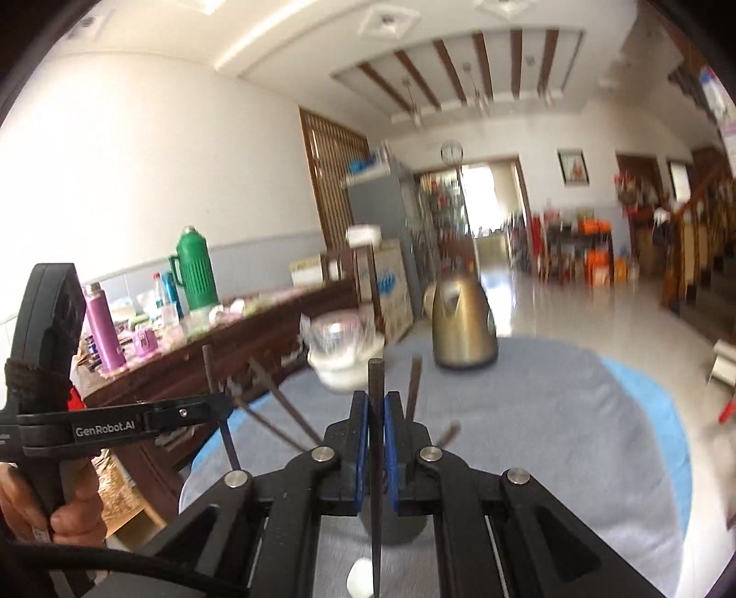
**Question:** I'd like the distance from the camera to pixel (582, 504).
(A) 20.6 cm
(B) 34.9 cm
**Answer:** A

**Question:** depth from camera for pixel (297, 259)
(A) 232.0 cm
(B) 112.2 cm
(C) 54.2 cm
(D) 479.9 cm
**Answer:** A

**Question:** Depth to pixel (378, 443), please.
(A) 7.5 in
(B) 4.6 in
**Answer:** B

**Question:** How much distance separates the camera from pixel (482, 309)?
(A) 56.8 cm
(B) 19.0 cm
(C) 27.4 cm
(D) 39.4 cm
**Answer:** A

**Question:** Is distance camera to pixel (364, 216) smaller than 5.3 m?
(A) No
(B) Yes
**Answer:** B

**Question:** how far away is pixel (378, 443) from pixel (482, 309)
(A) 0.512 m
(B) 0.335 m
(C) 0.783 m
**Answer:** A

